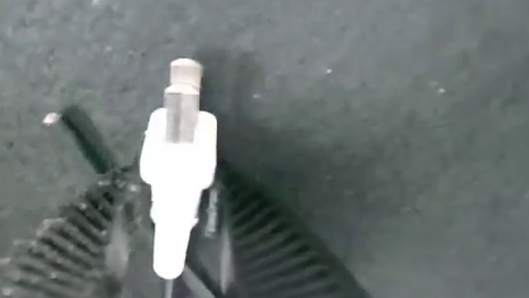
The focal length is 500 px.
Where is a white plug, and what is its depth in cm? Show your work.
Pixel: (179, 153)
Opposite edges: (140, 162), (213, 175)
Size in the image = sqrt((213 - 140)^2 + (175 - 162)^2) = 74 px
Physical size: about 1.6 cm
Distance = focal length * physical size / size in the image = 500 * 1.6 / 74 = 10.8 cm
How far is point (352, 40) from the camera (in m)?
0.106
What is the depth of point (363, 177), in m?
0.119
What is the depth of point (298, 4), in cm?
10.4
